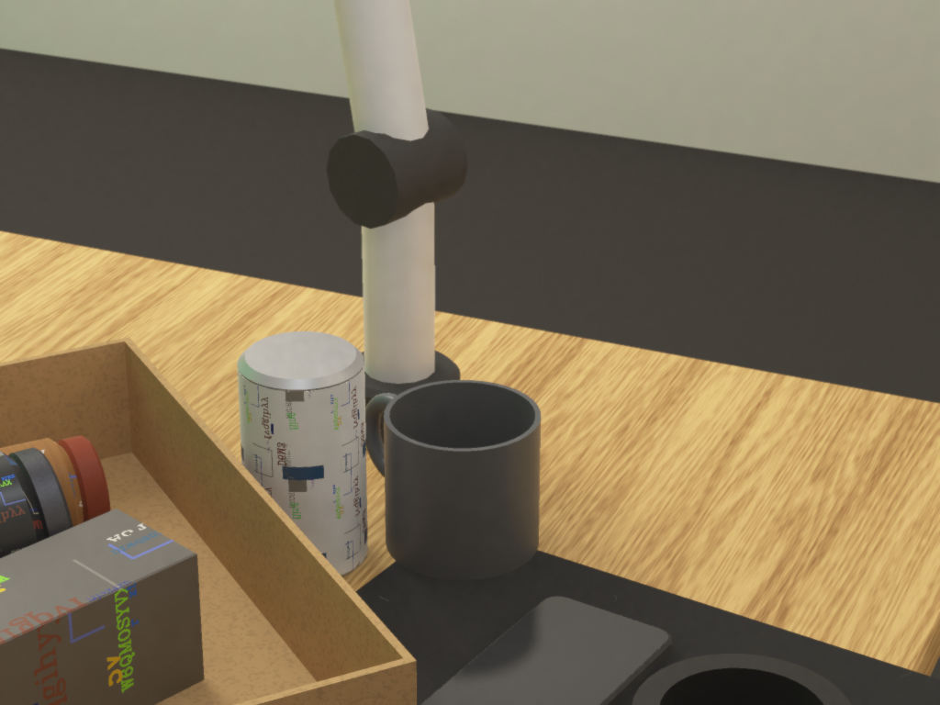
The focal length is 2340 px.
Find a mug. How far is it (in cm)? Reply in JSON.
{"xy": [458, 488], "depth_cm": 122.1}
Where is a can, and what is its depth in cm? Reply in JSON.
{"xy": [309, 437], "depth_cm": 119.8}
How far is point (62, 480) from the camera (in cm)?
123.2
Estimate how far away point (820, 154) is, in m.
3.57
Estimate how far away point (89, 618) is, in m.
1.08
